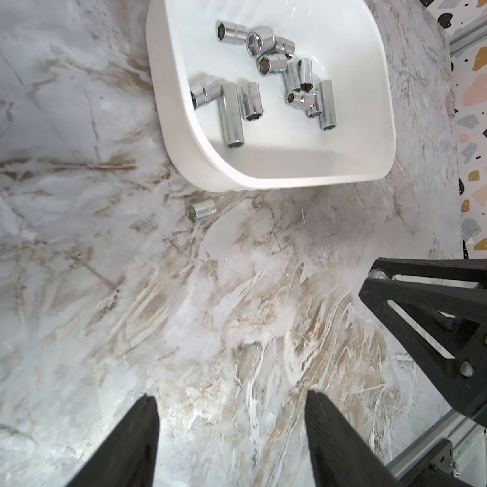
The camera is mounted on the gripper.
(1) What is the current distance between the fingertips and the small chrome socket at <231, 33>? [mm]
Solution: Around 268 millimetres to the small chrome socket at <231, 33>.
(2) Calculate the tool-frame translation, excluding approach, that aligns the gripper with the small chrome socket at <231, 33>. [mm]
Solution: The alignment correction needed for the small chrome socket at <231, 33> in the gripper frame is 2 millimetres left and 140 millimetres up.
